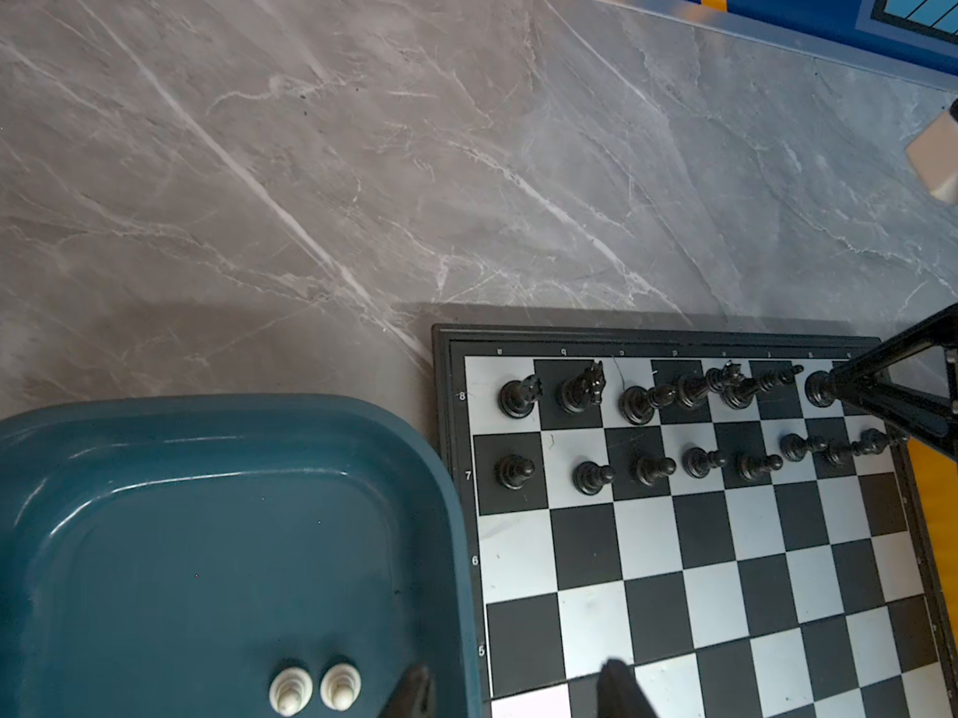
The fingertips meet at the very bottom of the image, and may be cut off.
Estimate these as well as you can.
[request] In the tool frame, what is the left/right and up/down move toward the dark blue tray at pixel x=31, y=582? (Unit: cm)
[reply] The alignment correction needed for the dark blue tray at pixel x=31, y=582 in the gripper's own frame is 17.5 centimeters to the left and 5.5 centimeters down.
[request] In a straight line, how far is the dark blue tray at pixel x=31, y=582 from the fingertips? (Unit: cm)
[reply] Measured at the fingertips, my distance to the dark blue tray at pixel x=31, y=582 is 20.1 centimeters.
